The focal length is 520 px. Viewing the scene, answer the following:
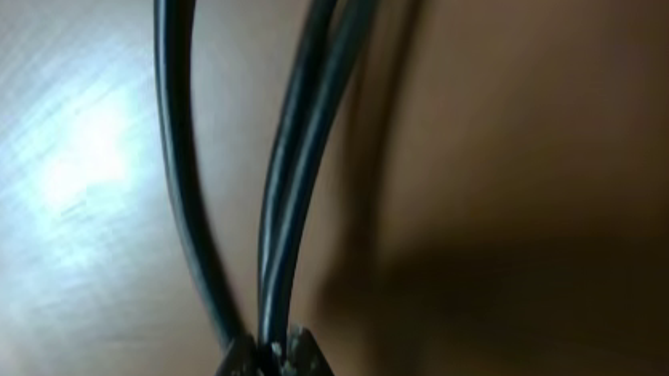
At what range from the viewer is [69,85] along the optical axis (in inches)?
3.98

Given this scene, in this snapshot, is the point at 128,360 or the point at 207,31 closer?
the point at 207,31

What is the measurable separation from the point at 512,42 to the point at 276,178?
1.85 inches

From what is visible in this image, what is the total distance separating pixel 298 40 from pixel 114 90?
0.039 m

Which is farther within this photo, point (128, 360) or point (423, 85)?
point (128, 360)

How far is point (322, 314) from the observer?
0.356 feet

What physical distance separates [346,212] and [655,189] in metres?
0.053

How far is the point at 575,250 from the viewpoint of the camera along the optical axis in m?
0.101

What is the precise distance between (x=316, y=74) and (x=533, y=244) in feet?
0.167

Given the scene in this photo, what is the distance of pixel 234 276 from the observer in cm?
10.8

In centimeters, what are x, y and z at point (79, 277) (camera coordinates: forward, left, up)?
(11.2, 5.9, -2.1)

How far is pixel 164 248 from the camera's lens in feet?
0.356

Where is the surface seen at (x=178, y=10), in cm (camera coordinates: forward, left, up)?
(9.5, 3.0, 3.4)

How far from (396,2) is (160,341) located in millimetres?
87

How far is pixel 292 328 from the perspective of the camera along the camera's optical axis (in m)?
0.110

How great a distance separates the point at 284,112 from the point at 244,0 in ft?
0.072

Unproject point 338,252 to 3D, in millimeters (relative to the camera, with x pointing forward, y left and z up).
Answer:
(105, 0, -13)

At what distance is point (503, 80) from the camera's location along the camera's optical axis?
0.095 meters

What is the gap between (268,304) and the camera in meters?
0.094

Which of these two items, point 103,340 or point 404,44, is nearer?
point 404,44

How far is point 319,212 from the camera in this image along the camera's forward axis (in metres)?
0.103
